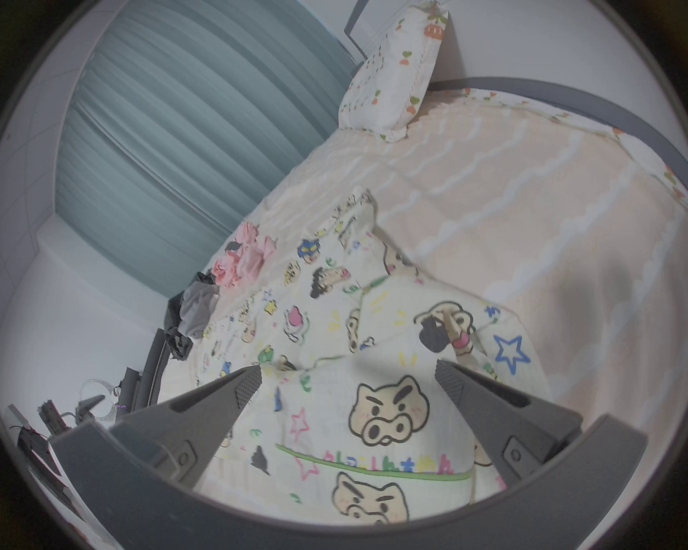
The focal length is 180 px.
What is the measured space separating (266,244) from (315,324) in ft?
1.04

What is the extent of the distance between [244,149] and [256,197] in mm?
396

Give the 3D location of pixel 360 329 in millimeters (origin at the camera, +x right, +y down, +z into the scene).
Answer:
(14, 44, 147)

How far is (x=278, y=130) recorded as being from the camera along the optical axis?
1073 mm

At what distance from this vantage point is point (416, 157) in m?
0.28

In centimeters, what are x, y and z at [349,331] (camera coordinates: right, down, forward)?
(0.5, 5.3, 17.1)

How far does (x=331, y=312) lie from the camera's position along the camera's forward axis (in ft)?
0.66

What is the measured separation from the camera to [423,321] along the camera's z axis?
0.358ft

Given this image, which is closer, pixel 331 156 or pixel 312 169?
pixel 331 156

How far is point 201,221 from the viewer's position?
141.2 centimetres

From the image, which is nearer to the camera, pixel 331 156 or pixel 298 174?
pixel 331 156

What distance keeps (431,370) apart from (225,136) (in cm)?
166.6

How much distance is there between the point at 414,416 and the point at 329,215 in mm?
326

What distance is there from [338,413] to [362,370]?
0.111ft

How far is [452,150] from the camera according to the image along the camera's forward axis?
0.23 m

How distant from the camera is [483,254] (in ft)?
0.44

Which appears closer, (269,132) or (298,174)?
(298,174)

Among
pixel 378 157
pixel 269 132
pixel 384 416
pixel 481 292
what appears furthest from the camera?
pixel 269 132

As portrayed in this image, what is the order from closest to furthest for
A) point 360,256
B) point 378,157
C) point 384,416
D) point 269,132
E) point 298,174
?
1. point 384,416
2. point 360,256
3. point 378,157
4. point 298,174
5. point 269,132

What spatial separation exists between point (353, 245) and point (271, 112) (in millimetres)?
1435

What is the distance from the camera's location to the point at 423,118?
0.34 m

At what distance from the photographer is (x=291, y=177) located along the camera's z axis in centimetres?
86.4

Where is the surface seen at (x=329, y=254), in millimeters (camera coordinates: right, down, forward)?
(-20, -29, 254)
